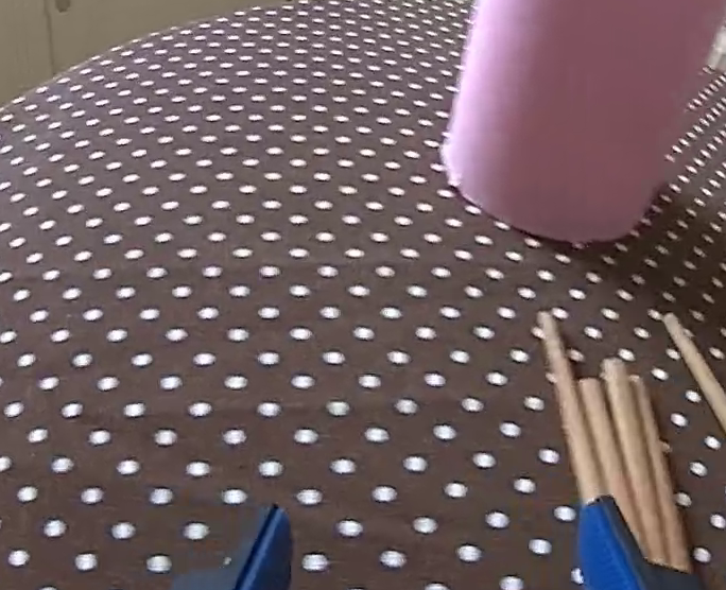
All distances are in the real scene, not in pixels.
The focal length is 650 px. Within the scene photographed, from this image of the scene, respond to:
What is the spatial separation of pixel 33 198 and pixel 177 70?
104mm

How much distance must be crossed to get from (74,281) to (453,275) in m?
0.118

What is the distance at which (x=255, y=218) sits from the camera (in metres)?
0.214

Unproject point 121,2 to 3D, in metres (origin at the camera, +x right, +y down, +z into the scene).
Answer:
(-0.358, -0.428, 0.841)

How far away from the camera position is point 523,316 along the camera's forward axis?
193 millimetres

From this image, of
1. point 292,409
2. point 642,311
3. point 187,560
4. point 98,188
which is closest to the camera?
point 187,560

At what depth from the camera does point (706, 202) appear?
251 mm

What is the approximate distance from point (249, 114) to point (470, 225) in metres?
0.106

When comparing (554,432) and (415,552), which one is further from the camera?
(554,432)

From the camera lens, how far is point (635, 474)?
151mm

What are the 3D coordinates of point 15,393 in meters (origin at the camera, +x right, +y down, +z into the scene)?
(-0.095, 0.024, 0.158)

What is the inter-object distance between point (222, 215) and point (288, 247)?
2.7cm

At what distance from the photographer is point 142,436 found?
0.153 m

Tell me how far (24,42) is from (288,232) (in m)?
0.783

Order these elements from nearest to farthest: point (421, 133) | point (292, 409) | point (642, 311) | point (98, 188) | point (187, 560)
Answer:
point (187, 560) < point (292, 409) < point (642, 311) < point (98, 188) < point (421, 133)

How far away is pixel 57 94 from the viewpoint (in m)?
0.268

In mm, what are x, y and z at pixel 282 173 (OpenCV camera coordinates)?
(-29, -44, 233)

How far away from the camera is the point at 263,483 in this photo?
148 mm

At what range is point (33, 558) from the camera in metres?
0.127

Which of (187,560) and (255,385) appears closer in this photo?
(187,560)

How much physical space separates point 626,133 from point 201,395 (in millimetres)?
148

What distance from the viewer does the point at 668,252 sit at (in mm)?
223

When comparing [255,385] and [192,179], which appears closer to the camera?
[255,385]
